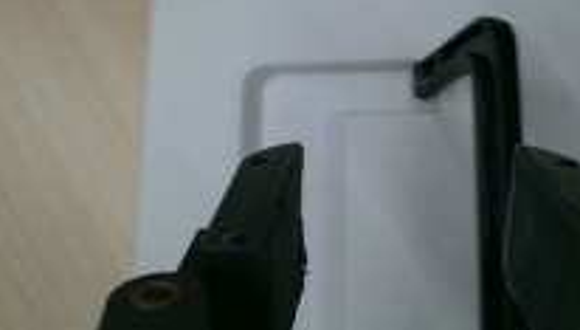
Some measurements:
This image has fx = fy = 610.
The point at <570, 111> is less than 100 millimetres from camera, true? No.
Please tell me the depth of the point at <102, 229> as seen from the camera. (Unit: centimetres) 22.0 centimetres.
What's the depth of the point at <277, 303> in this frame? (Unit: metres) 0.079 metres.
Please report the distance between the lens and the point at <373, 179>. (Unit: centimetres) 18.1 centimetres.
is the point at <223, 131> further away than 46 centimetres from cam No.
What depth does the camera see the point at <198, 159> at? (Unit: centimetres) 19.1 centimetres.
